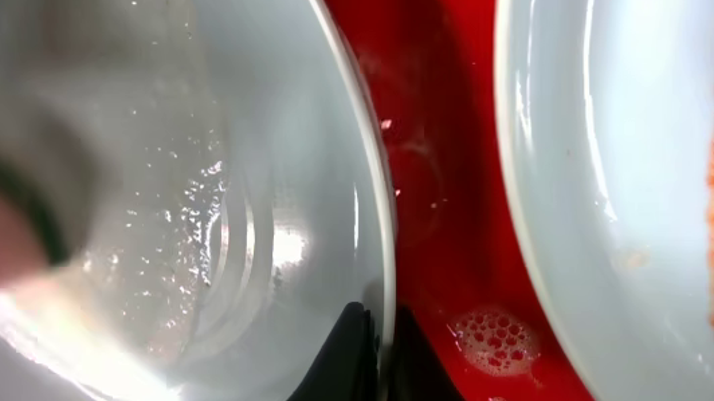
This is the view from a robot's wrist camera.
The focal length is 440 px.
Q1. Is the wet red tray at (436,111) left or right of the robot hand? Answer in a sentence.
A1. With respect to the fingers, the wet red tray at (436,111) is located on the right.

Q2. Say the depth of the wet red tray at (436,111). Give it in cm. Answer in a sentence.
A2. Measured from the camera, the wet red tray at (436,111) is 8.1 cm away.

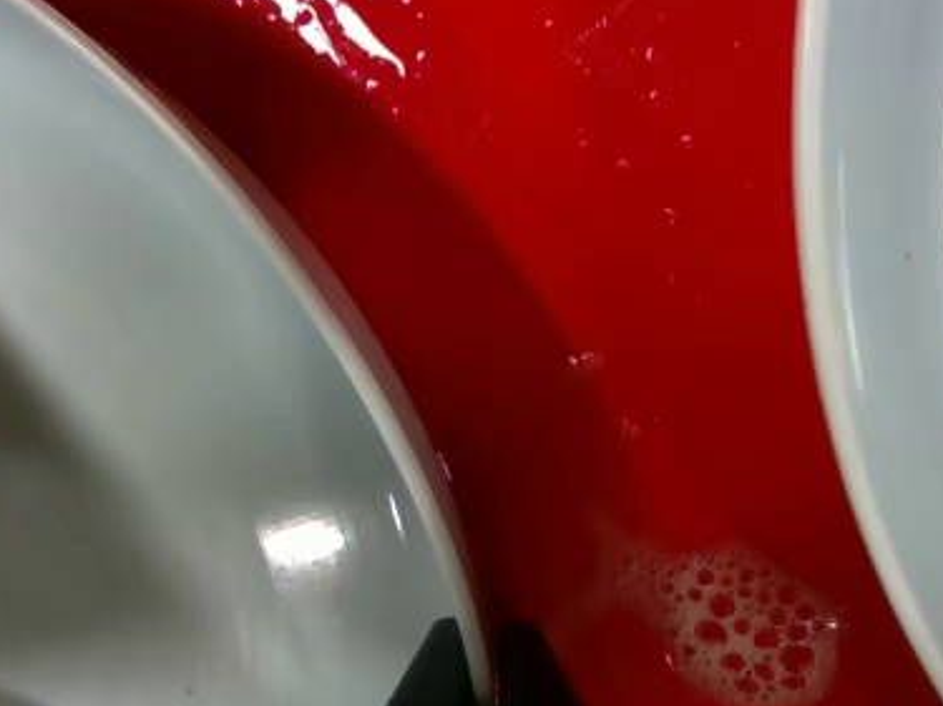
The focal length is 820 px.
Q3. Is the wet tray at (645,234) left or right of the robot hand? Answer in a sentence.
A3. With respect to the fingers, the wet tray at (645,234) is located on the right.

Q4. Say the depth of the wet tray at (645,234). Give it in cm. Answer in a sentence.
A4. Measured from the camera, the wet tray at (645,234) is 8.0 cm away.

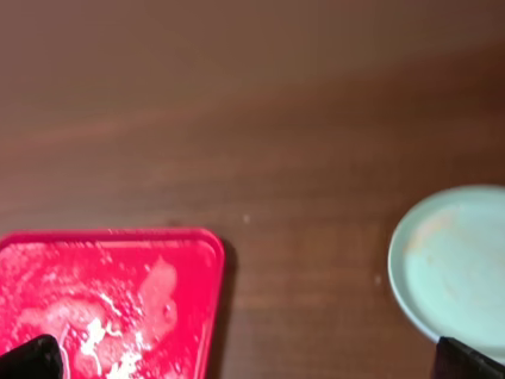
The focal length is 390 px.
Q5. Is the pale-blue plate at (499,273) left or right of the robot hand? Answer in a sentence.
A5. With respect to the fingers, the pale-blue plate at (499,273) is located on the right.

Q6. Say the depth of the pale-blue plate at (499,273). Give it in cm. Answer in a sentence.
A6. Measured from the camera, the pale-blue plate at (499,273) is 39.5 cm away.

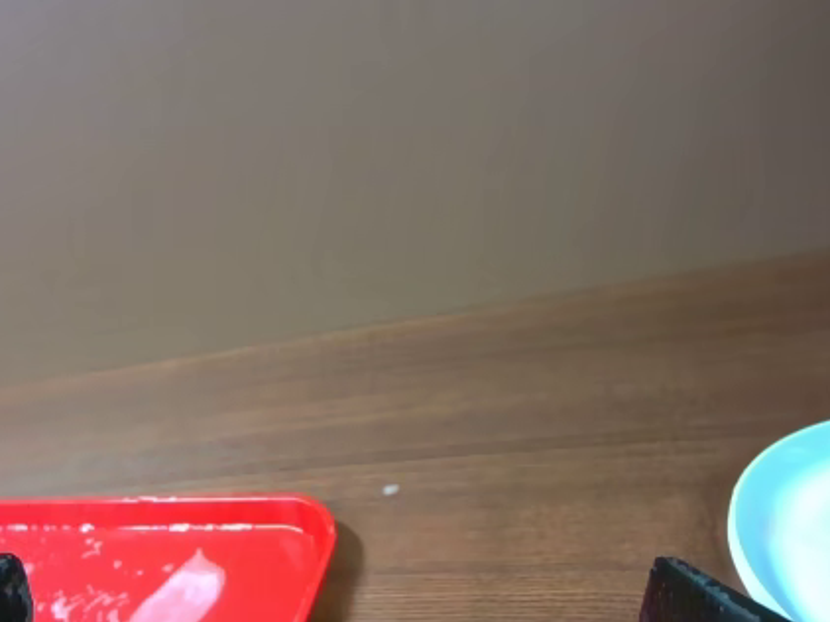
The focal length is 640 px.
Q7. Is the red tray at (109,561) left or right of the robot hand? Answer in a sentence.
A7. With respect to the fingers, the red tray at (109,561) is located on the left.

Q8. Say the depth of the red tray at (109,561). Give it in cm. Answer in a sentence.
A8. Measured from the camera, the red tray at (109,561) is 41.2 cm away.

